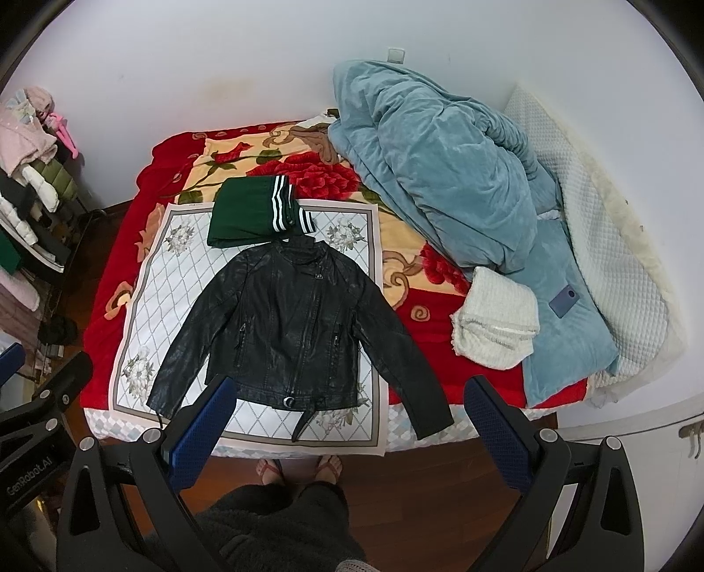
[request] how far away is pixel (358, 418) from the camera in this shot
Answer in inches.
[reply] Roughly 24.2 inches
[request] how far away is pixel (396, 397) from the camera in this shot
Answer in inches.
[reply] Roughly 25.3 inches
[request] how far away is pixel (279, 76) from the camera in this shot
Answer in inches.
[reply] Roughly 35.8 inches
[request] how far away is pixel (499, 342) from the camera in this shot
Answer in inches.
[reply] Roughly 26.6 inches
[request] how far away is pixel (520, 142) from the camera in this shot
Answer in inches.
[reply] Roughly 28.4 inches
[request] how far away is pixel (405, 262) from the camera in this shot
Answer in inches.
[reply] Roughly 32.5 inches
